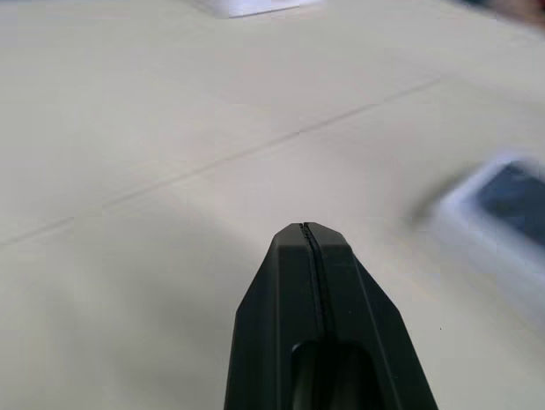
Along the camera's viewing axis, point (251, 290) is 2.7 inches out.
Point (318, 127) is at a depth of 10.2 inches.
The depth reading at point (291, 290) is 2.5 inches.
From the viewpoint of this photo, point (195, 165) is 8.5 inches away.
